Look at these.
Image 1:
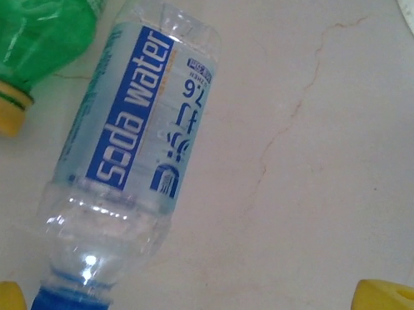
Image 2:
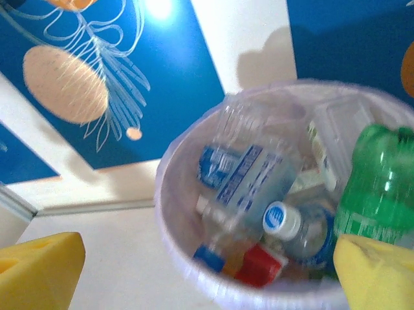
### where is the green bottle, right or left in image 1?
left

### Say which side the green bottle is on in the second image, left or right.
right

